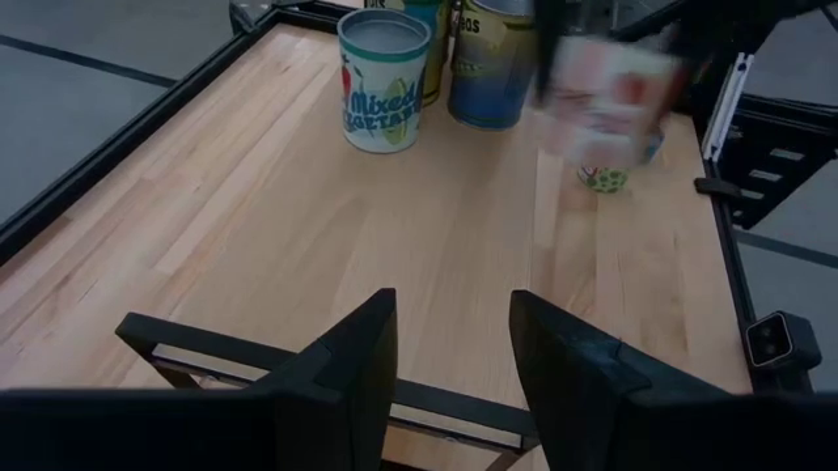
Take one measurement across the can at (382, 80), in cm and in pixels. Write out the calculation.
Real span ≈ 5.6 cm
Edge pixels: (342, 80), (422, 80)
Apparent span = 422 - 342 = 80 px
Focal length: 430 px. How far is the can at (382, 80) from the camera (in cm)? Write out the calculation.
Depth = focal length · real span / apparent span = 430 · 5.6 / 80 = 30.1 cm
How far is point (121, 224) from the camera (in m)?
0.45
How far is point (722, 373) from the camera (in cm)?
40.4
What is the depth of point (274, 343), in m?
0.23
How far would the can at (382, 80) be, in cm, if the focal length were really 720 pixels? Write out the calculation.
Depth = focal length · real span / apparent span = 720 · 5.6 / 80 = 50.4 cm
